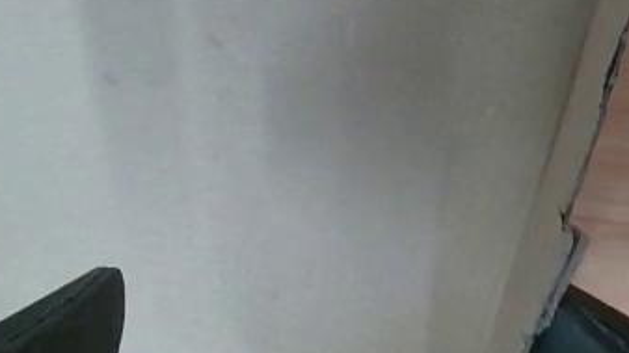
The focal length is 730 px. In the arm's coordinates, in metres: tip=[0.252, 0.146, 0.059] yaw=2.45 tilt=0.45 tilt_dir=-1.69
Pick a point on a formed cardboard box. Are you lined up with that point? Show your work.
Formed cardboard box: pixel (250, 28)
Going straight down, the gripper lands at: (347, 181)
Error right in the image ≈ -0.025 m
Error up in the image ≈ 0.039 m
Image right, in the arm's axes = (cos(yaw), sin(yaw)) = (cos(2.45), sin(2.45)) = (-0.770, 0.638)
Image up, in the arm's axes = (-sin(yaw), cos(yaw)) = (-0.638, -0.770)
Move = error right · image right + error up · image up = -0.025 · (-0.770, 0.638) + 0.039 · (-0.638, -0.770) = (-0.006, -0.046) m
Goal = tip + move = (0.252, 0.146) + (-0.006, -0.046) = (0.246, 0.100) m
Length of the move = √((-0.006)² + (-0.046)²) = 0.046 m
Lined up (within 0.02 m)? 0.046 ≥ 0.02, so no
